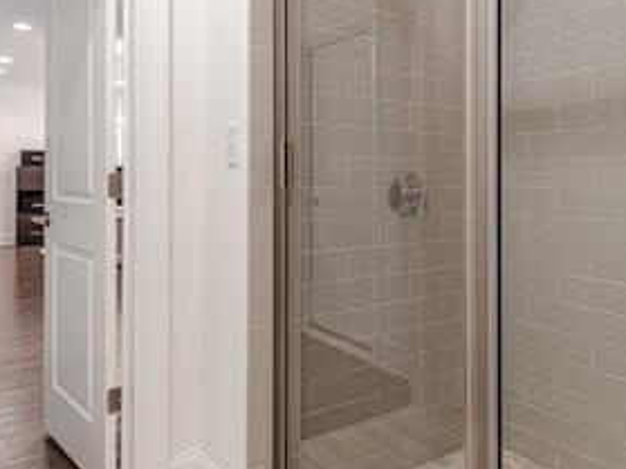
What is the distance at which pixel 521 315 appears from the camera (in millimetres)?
1279

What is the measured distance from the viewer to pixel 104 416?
6.78ft

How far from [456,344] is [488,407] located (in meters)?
0.17

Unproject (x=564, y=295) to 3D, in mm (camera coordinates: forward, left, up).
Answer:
(1717, -795, -185)

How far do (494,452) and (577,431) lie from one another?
831 mm

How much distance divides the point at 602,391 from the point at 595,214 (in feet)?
1.85

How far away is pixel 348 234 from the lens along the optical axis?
1628 millimetres

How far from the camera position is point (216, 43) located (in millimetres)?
1769

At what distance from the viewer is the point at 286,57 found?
1.61m

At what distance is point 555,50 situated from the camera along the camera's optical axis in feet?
5.38

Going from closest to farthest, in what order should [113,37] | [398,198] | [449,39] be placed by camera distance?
1. [449,39]
2. [398,198]
3. [113,37]

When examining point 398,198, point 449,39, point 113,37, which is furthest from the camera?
point 113,37

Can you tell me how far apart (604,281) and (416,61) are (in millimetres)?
941

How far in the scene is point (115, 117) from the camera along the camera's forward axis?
1994 millimetres

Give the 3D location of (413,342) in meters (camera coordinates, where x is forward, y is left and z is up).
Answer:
(1.57, -0.29, -0.29)

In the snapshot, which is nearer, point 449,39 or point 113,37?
point 449,39

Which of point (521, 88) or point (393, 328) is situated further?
point (393, 328)

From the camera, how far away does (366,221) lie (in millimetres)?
1605

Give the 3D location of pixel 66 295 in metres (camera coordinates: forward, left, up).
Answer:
(2.37, 0.94, -0.22)

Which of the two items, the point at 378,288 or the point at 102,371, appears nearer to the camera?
the point at 378,288

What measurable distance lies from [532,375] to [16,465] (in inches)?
78.2

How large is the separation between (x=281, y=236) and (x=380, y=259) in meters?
0.29

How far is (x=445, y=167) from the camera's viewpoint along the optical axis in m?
1.28
